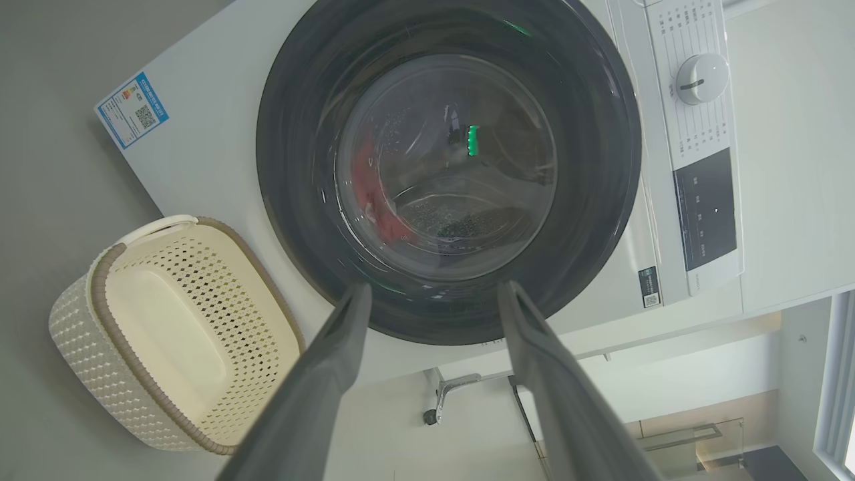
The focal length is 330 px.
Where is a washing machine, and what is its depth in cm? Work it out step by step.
Position in the image: (437, 147)
Opposite edges: (147, 190), (738, 190)
Apparent span = 738 - 147 = 591 px
Physical span: about 82.0 cm
Distance from the camera = focal length * physical span / apparent span = 330 * 82.0 / 591 = 45.8 cm
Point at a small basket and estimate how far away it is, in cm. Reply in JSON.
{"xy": [176, 335], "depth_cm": 47.9}
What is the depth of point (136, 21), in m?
0.568
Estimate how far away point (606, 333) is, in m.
1.133
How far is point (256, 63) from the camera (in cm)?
39.3
